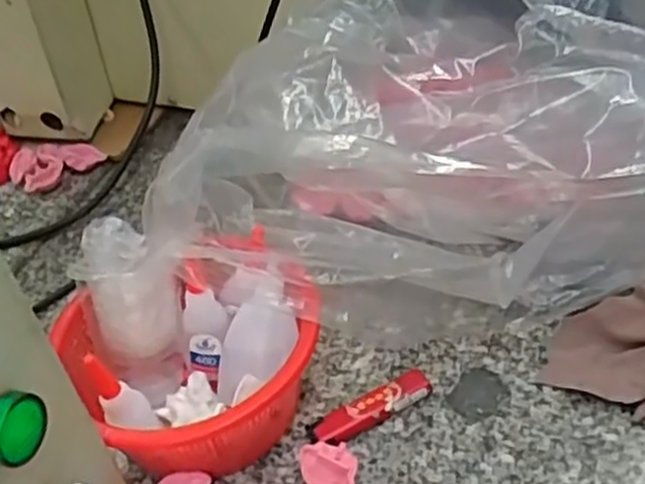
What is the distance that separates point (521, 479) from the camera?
40.9 centimetres

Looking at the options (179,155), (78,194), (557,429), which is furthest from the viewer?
(78,194)

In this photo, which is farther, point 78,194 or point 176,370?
point 78,194

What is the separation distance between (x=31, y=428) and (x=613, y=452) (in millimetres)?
291

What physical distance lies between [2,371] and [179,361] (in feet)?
0.596

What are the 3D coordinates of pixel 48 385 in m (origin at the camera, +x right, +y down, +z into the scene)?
(-0.114, 0.060, 0.333)

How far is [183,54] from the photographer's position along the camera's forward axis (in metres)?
0.703

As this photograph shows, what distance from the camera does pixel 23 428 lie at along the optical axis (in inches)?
11.73

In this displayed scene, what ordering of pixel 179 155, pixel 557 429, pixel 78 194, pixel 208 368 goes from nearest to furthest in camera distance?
1. pixel 179 155
2. pixel 557 429
3. pixel 208 368
4. pixel 78 194

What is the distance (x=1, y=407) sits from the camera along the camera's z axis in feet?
0.970

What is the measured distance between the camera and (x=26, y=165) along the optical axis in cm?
69.9

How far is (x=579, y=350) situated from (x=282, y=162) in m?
0.208

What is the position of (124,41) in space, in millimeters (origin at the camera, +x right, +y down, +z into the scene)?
(-177, -180, 707)

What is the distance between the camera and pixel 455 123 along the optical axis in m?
0.430

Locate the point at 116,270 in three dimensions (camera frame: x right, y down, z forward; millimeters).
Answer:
(-110, 15, 421)

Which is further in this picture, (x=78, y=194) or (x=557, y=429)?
(x=78, y=194)

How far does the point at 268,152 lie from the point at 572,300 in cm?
19.7

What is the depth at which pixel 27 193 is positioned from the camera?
68.0 centimetres

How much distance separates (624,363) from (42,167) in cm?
50.1

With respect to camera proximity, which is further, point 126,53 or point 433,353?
point 126,53

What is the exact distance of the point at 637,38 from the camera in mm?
460

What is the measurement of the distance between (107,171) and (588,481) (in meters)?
0.483

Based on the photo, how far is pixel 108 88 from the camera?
73.6 centimetres
